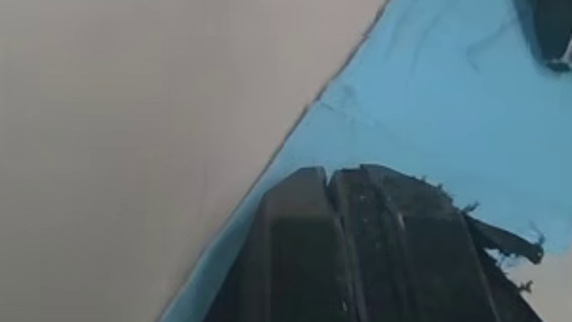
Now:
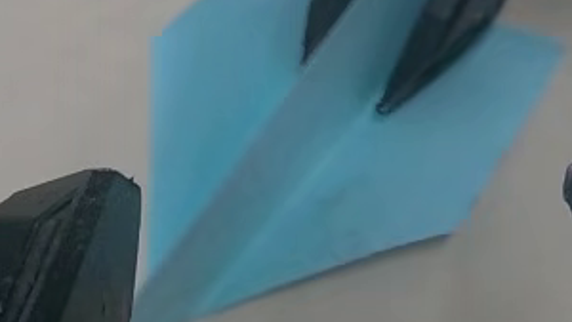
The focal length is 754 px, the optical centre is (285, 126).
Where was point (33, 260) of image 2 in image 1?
on the gripper
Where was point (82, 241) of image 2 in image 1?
on the gripper
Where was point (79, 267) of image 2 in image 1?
on the gripper
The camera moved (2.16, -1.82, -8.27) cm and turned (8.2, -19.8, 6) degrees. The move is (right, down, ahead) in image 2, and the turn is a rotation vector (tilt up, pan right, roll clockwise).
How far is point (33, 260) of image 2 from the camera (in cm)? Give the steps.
Match in image 1: it moves with the camera, so can't triangulate
Depth by eye: about 6.8 cm
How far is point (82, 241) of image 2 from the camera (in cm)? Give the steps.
Match in image 1: it moves with the camera, so can't triangulate
Depth by eye: about 7.5 cm
